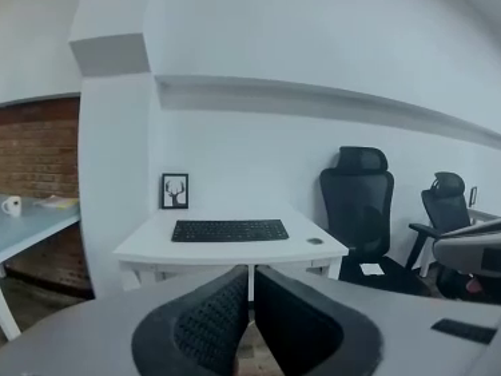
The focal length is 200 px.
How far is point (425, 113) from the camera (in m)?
1.312
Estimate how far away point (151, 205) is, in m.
0.958
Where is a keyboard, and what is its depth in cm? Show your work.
Position in the image: (229, 230)
Edge pixels: (174, 231), (286, 231)
Apparent span = 286 − 174 = 112 px
Actual span ≈ 43.8 cm
Distance = focal length × actual span / apparent span = 200 × 43.8 / 112 = 78.2 cm
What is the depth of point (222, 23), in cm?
94.7
